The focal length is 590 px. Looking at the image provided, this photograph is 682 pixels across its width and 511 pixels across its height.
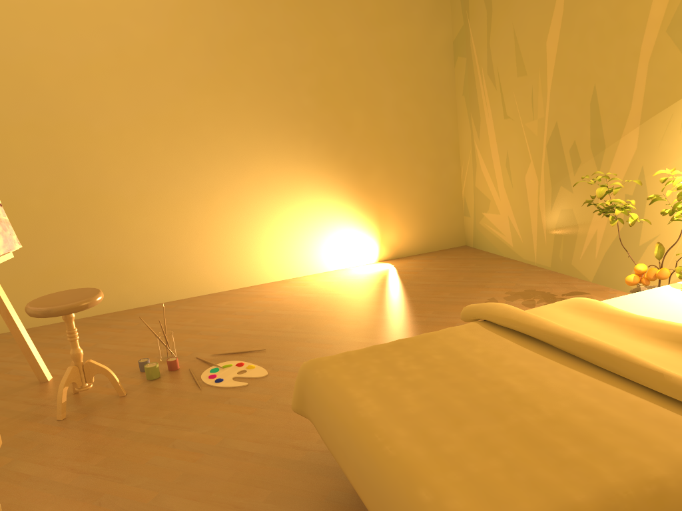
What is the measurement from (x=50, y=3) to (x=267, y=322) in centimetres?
265

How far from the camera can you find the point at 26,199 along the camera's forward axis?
4208 millimetres

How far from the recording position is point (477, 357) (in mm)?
1947

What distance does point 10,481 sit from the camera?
2.31 m

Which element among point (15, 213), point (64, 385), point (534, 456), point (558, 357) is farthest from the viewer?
point (15, 213)

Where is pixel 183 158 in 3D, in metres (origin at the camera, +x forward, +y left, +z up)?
(4.52, 1.20, 0.75)

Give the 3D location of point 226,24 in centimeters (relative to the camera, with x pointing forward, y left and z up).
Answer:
(445, 87, 174)

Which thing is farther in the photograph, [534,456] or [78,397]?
[78,397]

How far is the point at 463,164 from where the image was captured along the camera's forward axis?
17.3ft

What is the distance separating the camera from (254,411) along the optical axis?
2.67 meters

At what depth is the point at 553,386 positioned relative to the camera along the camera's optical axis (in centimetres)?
169

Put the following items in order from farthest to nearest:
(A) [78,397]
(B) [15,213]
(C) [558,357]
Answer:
1. (B) [15,213]
2. (A) [78,397]
3. (C) [558,357]

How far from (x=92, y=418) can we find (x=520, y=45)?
3.67 m

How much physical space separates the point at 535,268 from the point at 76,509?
3.48 metres

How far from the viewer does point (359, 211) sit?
5073 millimetres

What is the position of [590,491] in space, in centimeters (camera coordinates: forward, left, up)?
(123, -52, -49)

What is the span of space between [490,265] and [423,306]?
1062 mm

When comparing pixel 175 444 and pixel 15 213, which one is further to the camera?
pixel 15 213

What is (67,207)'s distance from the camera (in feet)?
14.1

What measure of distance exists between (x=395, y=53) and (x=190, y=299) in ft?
8.62

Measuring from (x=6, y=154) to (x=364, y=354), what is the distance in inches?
131

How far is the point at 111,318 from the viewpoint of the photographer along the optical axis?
438cm

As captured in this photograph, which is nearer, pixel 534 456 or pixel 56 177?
pixel 534 456
